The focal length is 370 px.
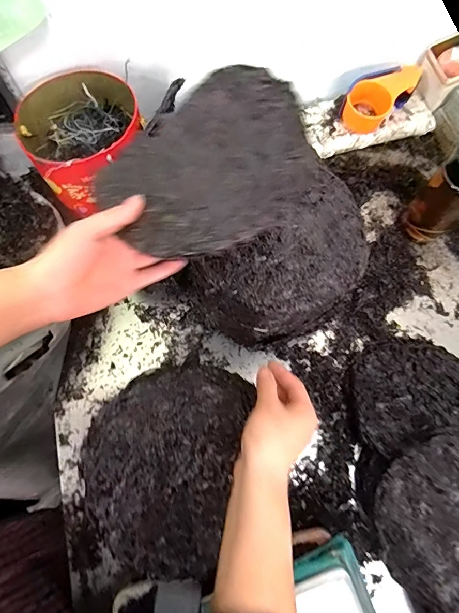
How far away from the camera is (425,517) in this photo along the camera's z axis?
0.459 meters

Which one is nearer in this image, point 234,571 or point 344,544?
point 234,571

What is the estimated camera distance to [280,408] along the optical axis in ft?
1.128

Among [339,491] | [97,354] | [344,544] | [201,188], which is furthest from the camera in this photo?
[97,354]

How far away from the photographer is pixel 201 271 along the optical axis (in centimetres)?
42.5

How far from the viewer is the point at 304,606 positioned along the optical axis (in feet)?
1.154

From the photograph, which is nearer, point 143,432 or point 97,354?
point 143,432

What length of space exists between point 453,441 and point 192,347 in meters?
0.380

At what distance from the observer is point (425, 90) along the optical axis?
2.336ft

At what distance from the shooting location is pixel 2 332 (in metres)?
0.301

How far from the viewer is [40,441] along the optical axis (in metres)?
0.632

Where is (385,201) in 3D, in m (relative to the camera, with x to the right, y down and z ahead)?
(0.289, -0.194, 0.688)

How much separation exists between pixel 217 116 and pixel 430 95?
1.918 feet

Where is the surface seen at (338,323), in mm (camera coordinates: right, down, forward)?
(179, 28, 613)

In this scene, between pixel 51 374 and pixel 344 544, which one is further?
pixel 51 374

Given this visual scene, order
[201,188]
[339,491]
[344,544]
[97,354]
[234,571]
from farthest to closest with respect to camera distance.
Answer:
[97,354] > [339,491] > [344,544] > [201,188] > [234,571]

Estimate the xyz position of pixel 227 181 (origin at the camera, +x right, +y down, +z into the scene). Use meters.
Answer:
(-0.002, -0.104, 0.311)

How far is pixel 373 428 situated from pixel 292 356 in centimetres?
15.4

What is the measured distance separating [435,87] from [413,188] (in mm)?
200

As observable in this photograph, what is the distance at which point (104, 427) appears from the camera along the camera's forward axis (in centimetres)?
41.6

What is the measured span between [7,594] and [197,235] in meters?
0.452

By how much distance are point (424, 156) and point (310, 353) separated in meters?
0.459

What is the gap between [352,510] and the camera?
0.521m
